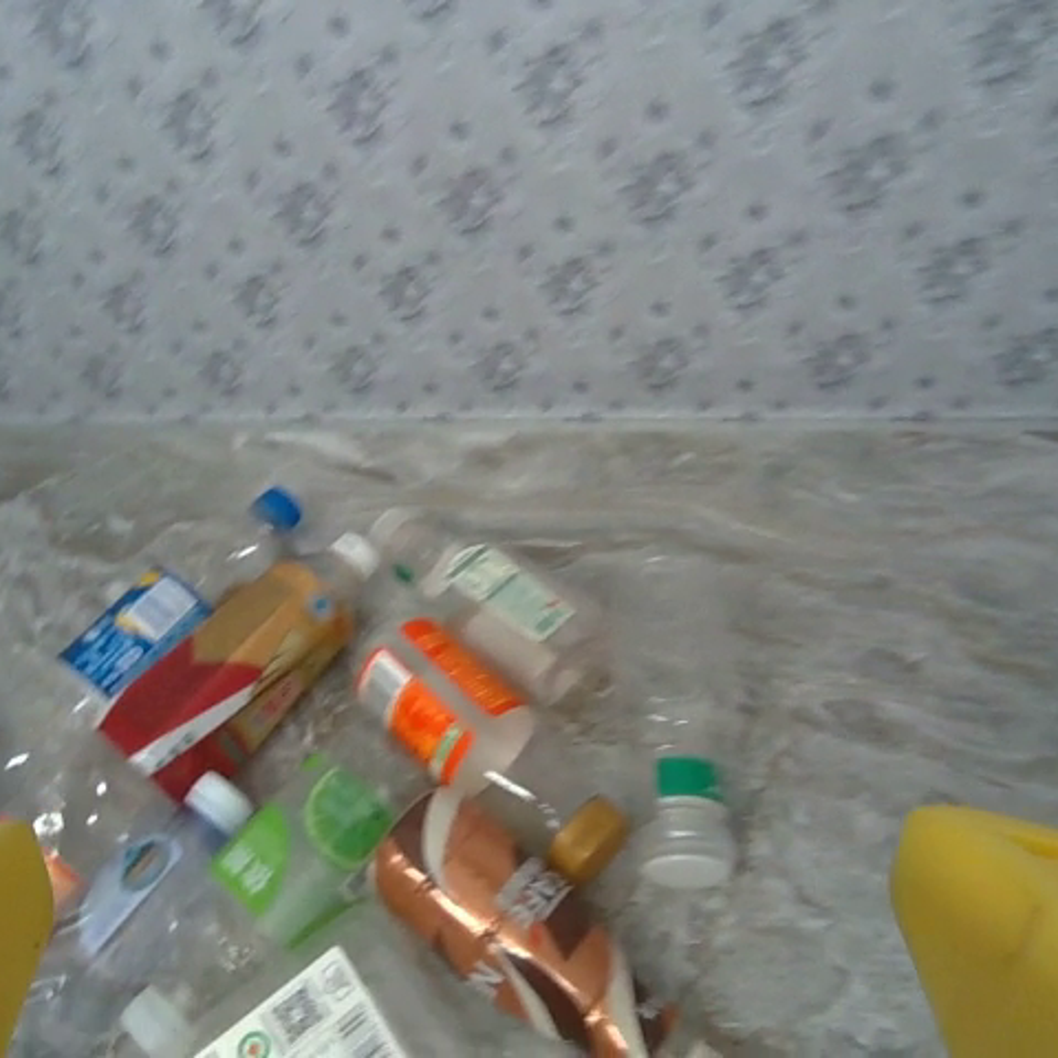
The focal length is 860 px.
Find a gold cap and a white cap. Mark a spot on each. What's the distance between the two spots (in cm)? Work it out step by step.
Gold cap: pixel (587, 843), depth ~ 37.8 cm
White cap: pixel (217, 799), depth ~ 42.5 cm
Gap across the image ~ 17.6 cm
Depth gap = 42.5 - 37.8 = 4.7 cm
Straight-line distance = sqrt(gap across the image**2 + depth gap**2) = sqrt(17.6**2 + 4.7**2) = 18.2 cm
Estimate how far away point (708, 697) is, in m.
0.462
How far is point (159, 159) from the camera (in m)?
0.565
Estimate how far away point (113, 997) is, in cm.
40.9
